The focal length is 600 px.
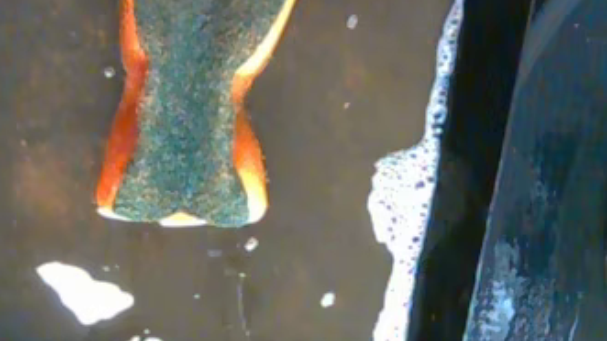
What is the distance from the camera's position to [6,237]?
19.5 centimetres

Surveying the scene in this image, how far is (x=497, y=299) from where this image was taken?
0.245 m

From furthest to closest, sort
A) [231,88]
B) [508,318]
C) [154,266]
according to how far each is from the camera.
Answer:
[508,318] → [154,266] → [231,88]

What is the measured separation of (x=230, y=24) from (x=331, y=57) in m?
0.047

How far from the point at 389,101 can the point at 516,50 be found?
45 millimetres

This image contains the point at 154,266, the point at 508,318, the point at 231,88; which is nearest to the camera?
the point at 231,88

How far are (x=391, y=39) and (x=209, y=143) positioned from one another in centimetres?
7.8

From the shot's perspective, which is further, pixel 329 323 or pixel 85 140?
pixel 329 323

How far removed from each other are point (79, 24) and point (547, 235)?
0.634 ft

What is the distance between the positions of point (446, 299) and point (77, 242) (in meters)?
0.134

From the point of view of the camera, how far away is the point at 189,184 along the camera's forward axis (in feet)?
0.594

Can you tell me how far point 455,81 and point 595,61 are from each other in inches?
2.30

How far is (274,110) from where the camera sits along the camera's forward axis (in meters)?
0.209

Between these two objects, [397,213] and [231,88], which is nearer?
[231,88]

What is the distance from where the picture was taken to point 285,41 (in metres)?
0.205

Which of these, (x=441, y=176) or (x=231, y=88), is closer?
(x=231, y=88)

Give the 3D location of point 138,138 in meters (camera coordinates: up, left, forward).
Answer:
(0.010, 0.050, 0.176)

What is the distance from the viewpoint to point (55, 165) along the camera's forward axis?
7.67 inches

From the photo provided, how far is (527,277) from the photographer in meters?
0.247

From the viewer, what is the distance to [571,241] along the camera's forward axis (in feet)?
0.815

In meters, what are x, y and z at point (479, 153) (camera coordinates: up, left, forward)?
(0.006, -0.059, 0.207)

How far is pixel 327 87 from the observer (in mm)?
212

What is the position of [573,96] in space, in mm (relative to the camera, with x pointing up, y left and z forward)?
(28, -102, 235)
